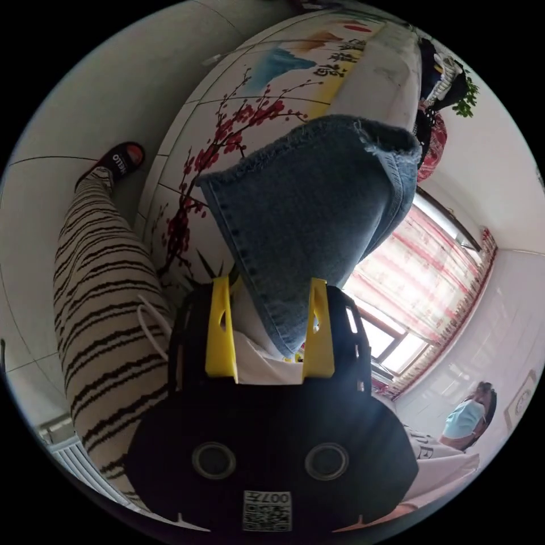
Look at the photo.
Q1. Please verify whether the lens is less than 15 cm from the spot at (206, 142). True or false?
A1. False

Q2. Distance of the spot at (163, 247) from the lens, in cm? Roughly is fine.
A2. 44

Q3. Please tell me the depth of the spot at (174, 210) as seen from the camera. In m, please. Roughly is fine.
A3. 0.40

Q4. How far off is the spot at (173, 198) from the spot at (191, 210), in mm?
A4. 111

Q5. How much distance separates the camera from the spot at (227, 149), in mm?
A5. 300

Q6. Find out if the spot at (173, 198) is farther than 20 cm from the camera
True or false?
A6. True

